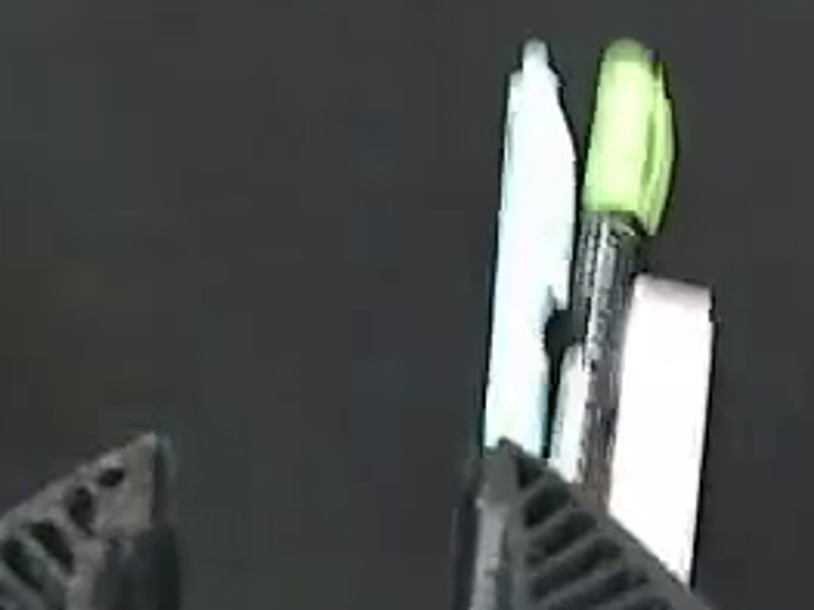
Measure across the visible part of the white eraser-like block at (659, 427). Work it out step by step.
Physical span ≈ 1.7 cm
Edges: (617, 425), (704, 431)
Span in pixels = sqrt((704 - 617)^2 + (431 - 425)^2) = 87 px
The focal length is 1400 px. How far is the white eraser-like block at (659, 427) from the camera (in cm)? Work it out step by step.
Distance from the camera = focal length * physical span / span in pixels = 1400 * 1.7 / 87 = 27.4 cm
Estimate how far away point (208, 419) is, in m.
0.276
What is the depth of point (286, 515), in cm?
26.9
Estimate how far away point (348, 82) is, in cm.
30.7
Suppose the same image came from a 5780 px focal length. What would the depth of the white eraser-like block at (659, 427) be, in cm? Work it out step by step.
Distance from the camera = focal length * physical span / span in pixels = 5780 * 1.7 / 87 = 112.9 cm
